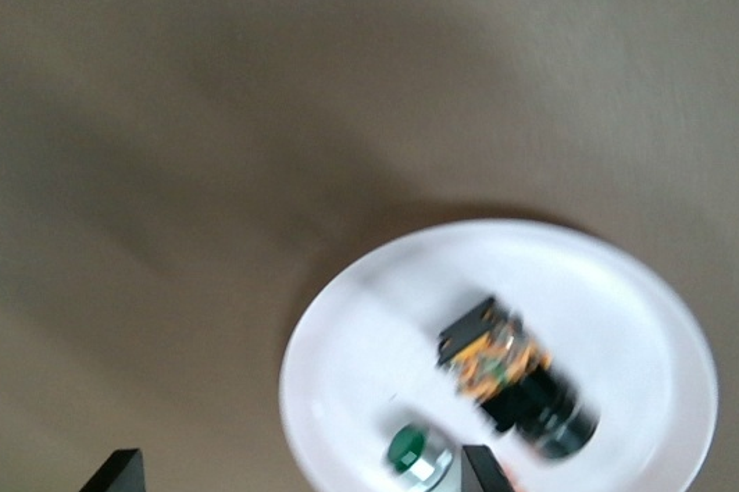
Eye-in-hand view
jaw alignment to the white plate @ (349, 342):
0.7 inches right, 0.5 inches up
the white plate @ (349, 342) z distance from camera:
9.8 inches
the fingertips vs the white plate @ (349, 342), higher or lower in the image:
lower
